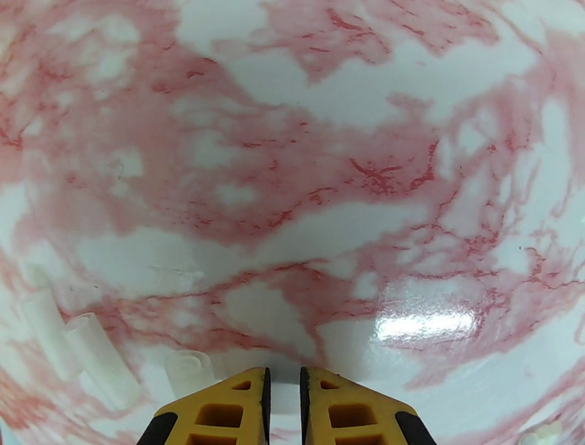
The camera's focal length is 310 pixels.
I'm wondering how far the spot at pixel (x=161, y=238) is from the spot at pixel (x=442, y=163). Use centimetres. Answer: My estimate is 7.7 centimetres.
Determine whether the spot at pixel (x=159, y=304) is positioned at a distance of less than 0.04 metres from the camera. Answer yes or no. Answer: no
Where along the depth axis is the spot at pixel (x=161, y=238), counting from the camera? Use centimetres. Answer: Its depth is about 8.1 centimetres.
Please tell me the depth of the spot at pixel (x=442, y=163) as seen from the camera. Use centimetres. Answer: Estimated at 7.1 centimetres.
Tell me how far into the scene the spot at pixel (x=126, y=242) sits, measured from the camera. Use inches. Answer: It's about 3.2 inches away.
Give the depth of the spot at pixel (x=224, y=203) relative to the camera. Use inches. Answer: Looks like 3.0 inches.
